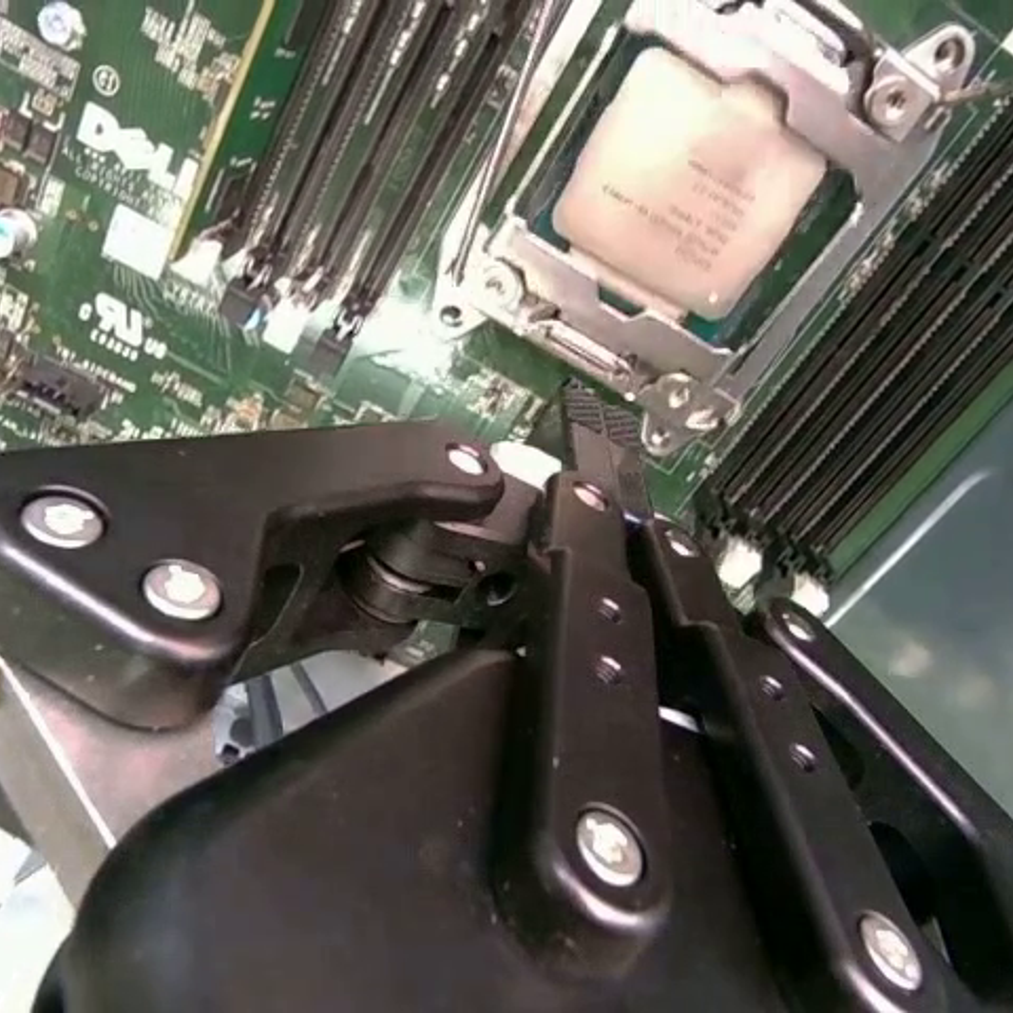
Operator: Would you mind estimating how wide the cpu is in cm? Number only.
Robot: 4.3
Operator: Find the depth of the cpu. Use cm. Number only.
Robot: 16.2
